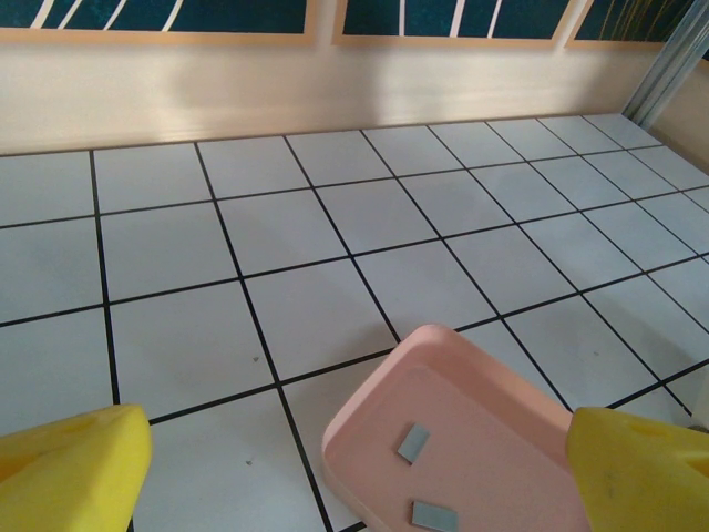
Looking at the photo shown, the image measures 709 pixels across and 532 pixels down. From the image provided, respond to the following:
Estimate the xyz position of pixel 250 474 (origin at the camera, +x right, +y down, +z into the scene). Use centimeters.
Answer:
(-6.1, 12.3, 26.1)

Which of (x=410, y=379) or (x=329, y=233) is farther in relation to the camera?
(x=329, y=233)

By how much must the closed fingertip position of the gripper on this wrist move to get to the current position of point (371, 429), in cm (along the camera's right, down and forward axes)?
(1.1, 7.3, 19.7)

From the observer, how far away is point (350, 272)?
0.386 meters

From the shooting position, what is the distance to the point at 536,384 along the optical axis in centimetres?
34.1

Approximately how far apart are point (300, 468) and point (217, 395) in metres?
0.073

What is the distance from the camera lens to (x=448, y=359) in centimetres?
31.6

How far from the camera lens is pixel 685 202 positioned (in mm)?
577

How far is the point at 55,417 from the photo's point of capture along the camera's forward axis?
26.3 centimetres

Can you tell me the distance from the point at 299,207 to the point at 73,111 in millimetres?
227

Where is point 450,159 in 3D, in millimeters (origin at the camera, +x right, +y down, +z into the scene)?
(121, -135, 542)

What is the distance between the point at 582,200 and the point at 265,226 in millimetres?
386

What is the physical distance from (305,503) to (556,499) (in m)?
0.162

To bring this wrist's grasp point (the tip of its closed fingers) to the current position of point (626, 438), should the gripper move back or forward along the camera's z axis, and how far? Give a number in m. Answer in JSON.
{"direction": "back", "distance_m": 0.018}

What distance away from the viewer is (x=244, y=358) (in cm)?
31.1

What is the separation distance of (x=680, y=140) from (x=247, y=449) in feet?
2.710

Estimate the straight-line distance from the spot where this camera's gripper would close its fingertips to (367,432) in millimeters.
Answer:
208

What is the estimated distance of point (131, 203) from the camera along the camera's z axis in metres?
0.394

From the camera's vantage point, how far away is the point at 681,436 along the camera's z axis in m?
0.076

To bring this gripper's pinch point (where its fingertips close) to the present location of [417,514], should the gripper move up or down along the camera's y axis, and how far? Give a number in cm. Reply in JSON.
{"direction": "down", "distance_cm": 11.2}

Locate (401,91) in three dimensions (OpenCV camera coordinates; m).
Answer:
(0.061, -0.219, 0.540)

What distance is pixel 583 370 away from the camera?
35.7 centimetres

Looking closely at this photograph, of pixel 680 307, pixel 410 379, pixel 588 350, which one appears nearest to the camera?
pixel 410 379

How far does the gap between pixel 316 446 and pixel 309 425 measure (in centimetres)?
1.4

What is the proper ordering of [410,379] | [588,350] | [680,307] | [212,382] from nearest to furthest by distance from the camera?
[212,382], [410,379], [588,350], [680,307]

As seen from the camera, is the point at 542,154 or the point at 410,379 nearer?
the point at 410,379

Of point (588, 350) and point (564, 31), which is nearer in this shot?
point (588, 350)
